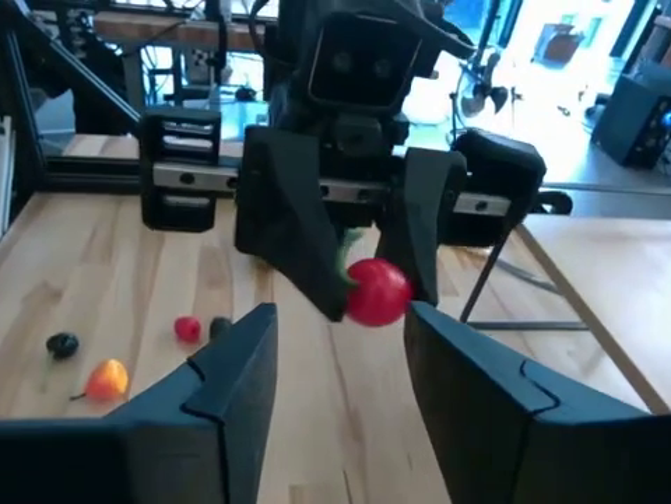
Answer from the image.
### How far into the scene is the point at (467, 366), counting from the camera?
7.9 cm

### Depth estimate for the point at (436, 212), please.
18.4 cm

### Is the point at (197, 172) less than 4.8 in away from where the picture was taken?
No

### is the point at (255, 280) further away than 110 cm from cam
No

